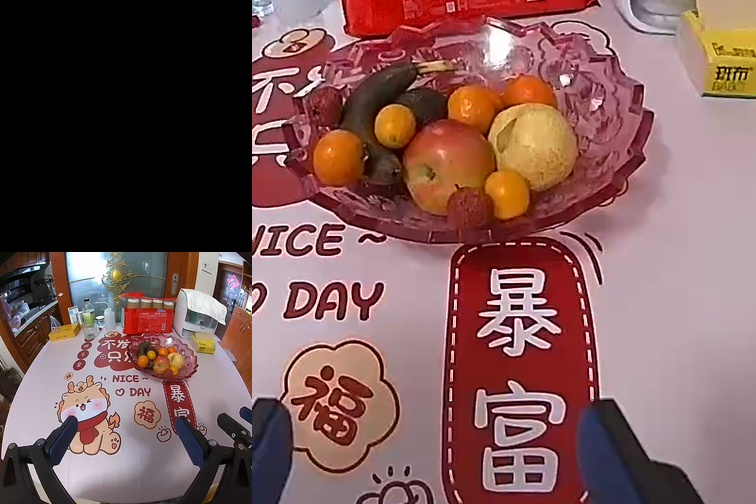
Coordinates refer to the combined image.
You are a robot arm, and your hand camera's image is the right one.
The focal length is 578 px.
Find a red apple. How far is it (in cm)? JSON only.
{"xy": [447, 166], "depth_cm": 39.6}
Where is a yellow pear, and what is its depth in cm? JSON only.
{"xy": [536, 144], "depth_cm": 38.9}
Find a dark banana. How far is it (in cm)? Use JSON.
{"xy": [373, 97], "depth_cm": 44.0}
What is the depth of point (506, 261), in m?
0.404
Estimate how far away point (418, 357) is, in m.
0.363
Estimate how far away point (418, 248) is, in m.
0.419
